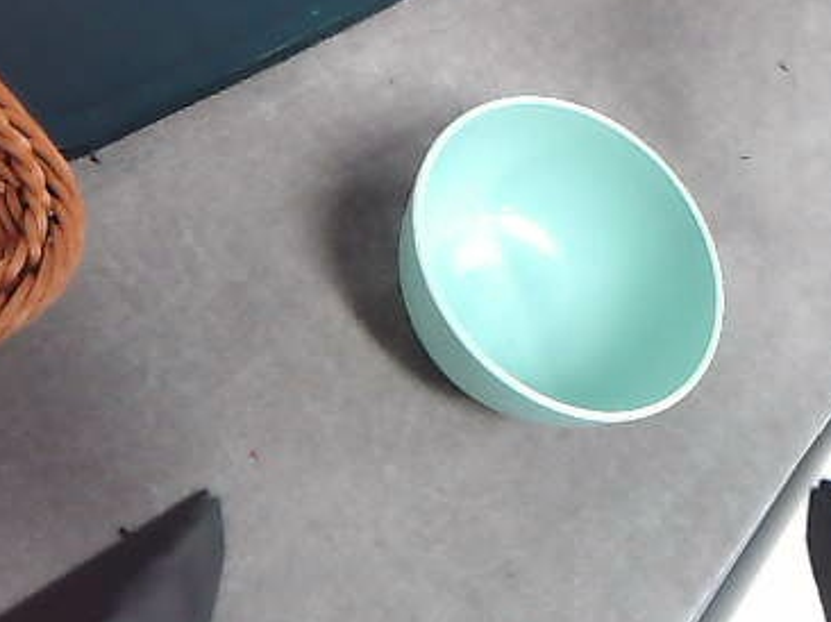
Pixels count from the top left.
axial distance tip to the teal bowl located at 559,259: 27.8 centimetres
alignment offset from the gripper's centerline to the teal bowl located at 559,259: right by 1.5 centimetres, down by 6.9 centimetres
